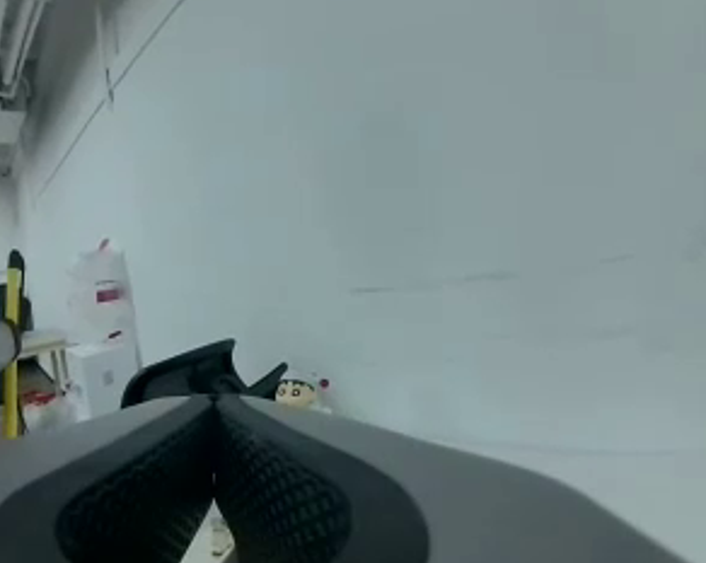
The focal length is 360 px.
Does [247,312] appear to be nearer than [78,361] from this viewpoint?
Yes

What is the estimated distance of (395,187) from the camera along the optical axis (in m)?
0.75

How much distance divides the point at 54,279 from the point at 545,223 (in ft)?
11.59

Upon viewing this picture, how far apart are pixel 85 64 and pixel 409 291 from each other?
7.690 feet

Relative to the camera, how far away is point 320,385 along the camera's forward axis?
0.62 metres

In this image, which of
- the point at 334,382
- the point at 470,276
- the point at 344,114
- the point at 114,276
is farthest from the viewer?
the point at 114,276

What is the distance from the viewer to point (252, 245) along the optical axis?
3.280 ft

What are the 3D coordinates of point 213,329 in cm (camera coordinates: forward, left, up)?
(116.3, 44.8, -17.3)

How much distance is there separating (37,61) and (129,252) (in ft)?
10.08

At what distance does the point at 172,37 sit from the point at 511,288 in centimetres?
136.0

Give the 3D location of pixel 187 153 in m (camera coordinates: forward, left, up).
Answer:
(1.110, 0.551, 0.440)

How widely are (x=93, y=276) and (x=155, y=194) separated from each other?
1.884 ft

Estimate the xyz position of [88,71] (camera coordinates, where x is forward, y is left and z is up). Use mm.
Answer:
(1581, 1545, 1289)

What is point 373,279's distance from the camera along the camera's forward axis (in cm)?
81.1

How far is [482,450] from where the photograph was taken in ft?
2.40

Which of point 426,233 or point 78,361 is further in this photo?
point 78,361

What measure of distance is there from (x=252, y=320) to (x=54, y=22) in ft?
11.01

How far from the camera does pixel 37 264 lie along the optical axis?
9.919ft

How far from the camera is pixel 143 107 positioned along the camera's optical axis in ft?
4.10

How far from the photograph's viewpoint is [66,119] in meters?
1.91

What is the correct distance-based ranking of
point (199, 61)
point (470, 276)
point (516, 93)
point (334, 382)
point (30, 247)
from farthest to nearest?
point (30, 247), point (199, 61), point (334, 382), point (470, 276), point (516, 93)

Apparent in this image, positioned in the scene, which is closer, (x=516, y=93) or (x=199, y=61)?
(x=516, y=93)

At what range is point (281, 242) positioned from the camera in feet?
3.08
